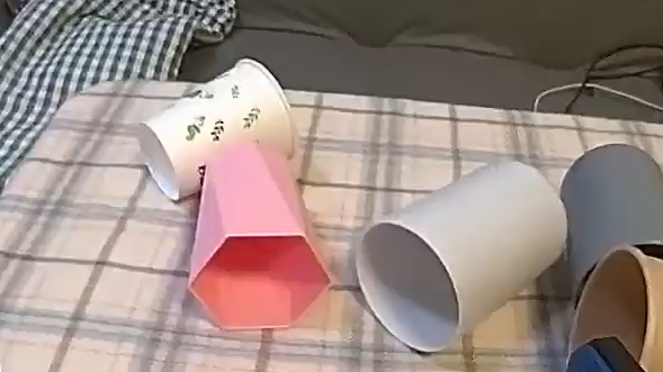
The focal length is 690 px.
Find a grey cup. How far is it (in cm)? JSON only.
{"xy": [621, 201], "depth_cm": 34.1}
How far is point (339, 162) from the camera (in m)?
0.474
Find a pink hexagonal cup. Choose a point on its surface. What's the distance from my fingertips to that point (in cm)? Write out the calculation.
Where the fingertips would meet: at (278, 325), depth ~ 13.1 cm
Pink hexagonal cup: at (256, 235), depth ~ 31.7 cm
Ahead = object depth - fingertip depth = 31.7 - 13.1 = 18.6 cm
Right of the fingertips ~ -1.0 cm
Down from the fingertips ~ 0.7 cm
Total distance = sqrt(ahead**2 + right**2 + down**2) = sqrt(18.6**2 + (-1.0)**2 + 0.7**2) = 18.6 cm
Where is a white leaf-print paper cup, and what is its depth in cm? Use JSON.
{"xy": [216, 125], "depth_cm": 41.0}
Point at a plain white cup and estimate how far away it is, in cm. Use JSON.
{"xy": [463, 250], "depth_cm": 30.9}
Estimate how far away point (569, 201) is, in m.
0.385
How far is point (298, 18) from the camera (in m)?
1.094
